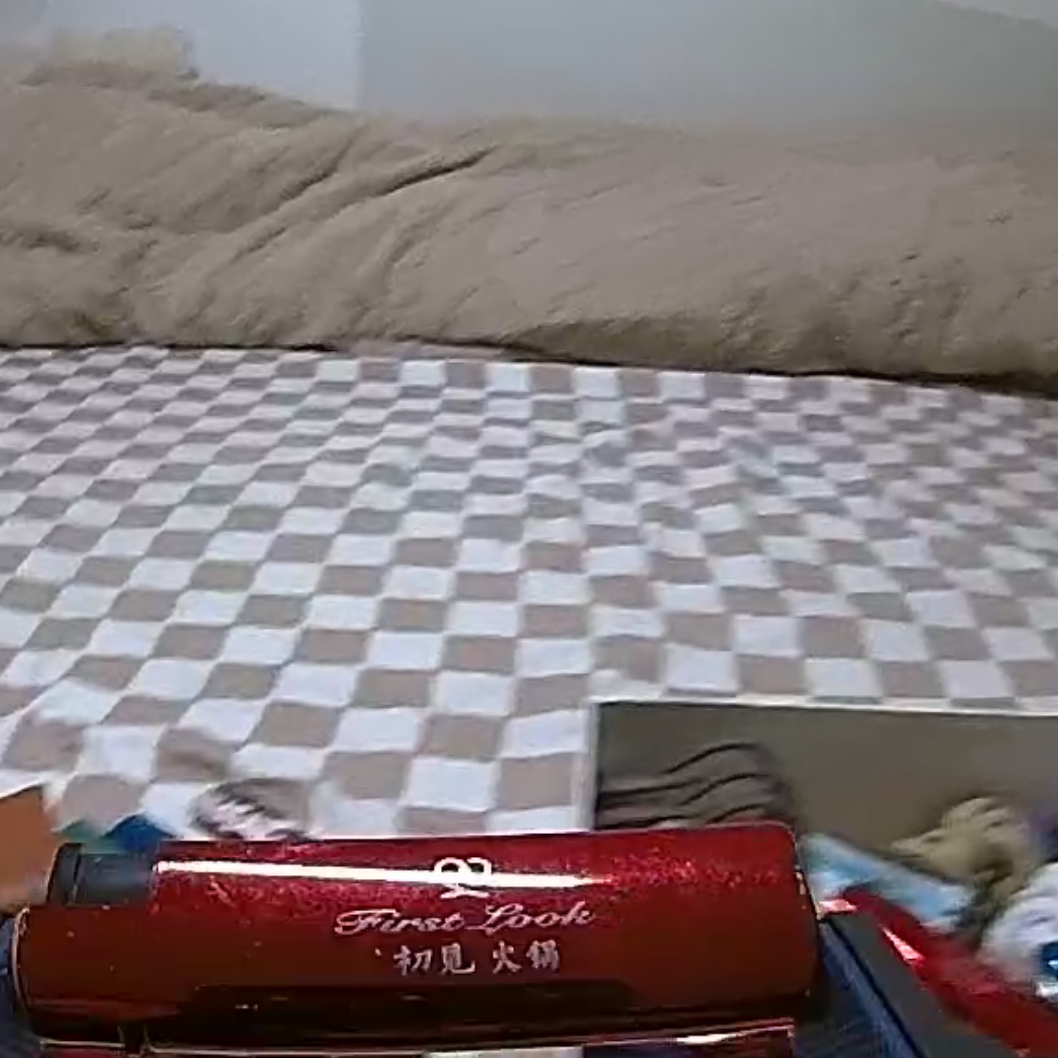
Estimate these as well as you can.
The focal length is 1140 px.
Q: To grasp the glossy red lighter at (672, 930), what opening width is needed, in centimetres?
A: Around 2.1 centimetres across.
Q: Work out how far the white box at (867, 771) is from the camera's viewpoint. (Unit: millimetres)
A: Approximately 353 millimetres.
